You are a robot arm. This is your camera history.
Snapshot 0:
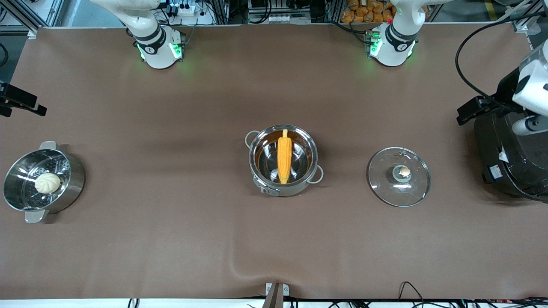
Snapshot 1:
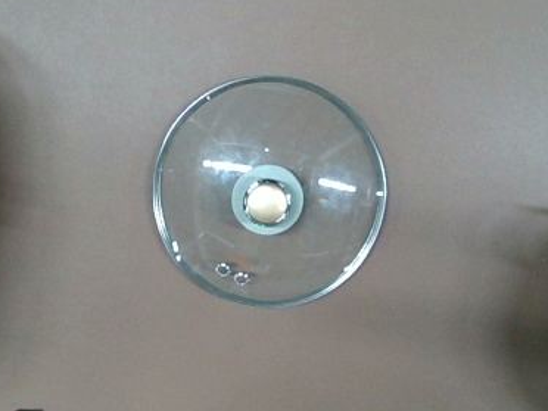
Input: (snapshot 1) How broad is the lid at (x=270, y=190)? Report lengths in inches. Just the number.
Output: 9.4
